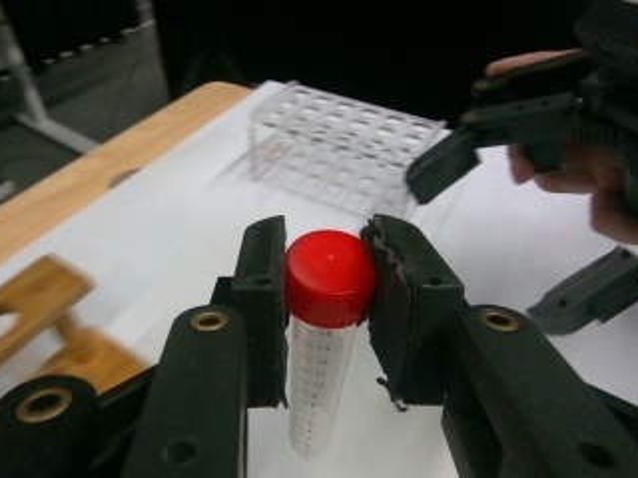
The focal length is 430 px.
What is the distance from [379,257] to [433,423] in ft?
0.707

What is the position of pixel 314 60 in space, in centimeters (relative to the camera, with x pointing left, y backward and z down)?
(1.7, -127.5, -52.7)

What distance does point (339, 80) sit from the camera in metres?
1.254

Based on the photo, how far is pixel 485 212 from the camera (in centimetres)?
41.5

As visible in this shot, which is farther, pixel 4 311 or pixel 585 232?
pixel 585 232

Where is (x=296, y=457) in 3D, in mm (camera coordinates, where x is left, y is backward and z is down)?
(13, -245, 124)

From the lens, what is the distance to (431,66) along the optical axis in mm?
1059

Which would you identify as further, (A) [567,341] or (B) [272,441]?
(A) [567,341]

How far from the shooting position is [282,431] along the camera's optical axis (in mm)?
255

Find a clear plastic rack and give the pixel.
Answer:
(333,150)

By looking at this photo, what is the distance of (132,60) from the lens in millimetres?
2063

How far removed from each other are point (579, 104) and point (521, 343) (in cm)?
18.7

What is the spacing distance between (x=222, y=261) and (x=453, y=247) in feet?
0.641

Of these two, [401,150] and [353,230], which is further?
[353,230]

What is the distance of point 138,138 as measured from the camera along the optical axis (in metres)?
0.507

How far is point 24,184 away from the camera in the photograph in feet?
4.364

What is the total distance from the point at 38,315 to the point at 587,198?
470 millimetres

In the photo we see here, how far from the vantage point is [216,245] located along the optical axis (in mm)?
360

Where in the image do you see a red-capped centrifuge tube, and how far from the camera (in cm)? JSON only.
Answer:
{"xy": [321, 345], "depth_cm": 9.7}
